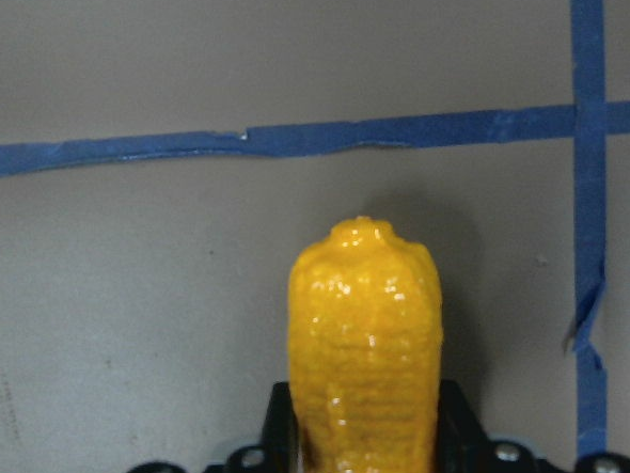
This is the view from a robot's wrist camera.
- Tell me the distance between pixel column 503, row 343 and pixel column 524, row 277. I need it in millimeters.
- Approximately 22 millimeters.
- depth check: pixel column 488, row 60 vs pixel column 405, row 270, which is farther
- Pixel column 488, row 60.
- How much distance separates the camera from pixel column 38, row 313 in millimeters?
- Approximately 161 millimeters.
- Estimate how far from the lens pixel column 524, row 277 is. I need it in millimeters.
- Approximately 153 millimeters.
